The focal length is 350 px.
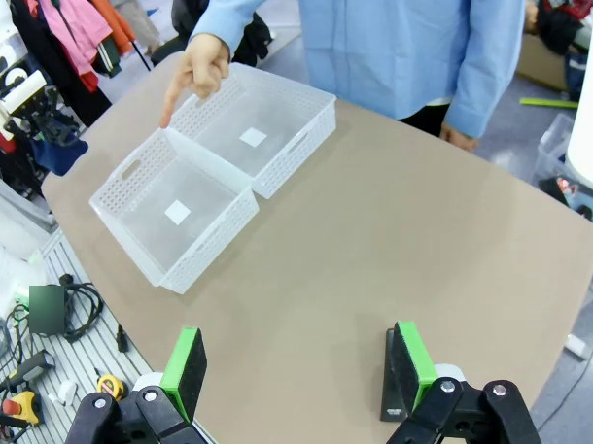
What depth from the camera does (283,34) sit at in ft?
8.520

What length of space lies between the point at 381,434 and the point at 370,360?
0.099 m

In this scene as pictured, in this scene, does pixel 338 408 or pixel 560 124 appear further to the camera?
pixel 560 124

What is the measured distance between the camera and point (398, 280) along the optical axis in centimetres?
47.2

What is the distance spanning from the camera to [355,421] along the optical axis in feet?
1.284

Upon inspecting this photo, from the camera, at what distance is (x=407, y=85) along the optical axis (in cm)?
59.8

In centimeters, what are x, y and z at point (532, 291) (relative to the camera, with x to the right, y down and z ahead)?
(32.8, 9.5, 40.8)

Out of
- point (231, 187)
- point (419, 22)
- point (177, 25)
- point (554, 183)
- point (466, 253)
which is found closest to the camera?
point (466, 253)

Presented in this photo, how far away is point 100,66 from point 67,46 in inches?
9.92

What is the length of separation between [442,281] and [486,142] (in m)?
1.498

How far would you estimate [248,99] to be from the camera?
0.751 m

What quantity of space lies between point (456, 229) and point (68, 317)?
35.05 inches

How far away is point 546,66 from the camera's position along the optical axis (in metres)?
1.576

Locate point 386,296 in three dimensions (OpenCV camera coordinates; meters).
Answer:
(0.123, 0.101, 0.464)

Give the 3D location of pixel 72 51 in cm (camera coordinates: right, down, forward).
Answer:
(-118.7, -91.8, 145.8)

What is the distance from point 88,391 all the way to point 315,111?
77.2 cm

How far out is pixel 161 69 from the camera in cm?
95.4

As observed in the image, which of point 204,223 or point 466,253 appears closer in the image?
point 466,253

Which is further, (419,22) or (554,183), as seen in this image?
(554,183)

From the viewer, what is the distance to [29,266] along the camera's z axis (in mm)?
795

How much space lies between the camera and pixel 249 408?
0.431 meters

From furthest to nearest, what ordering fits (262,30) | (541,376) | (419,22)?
1. (262,30)
2. (419,22)
3. (541,376)

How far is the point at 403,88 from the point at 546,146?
1.323 metres
